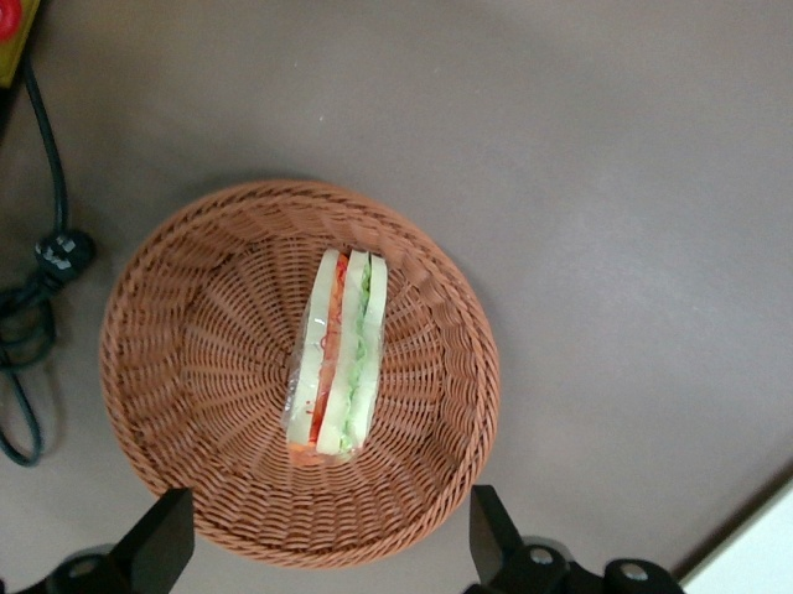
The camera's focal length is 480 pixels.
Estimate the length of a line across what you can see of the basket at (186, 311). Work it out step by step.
Real span ≈ 28.9 cm
Opposite edges: (150, 237), (452, 512)
Span in pixels = √((452 − 150)² + (512 − 237)²) = 408 px
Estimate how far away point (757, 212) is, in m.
0.341
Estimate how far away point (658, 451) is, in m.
0.381
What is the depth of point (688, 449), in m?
0.379
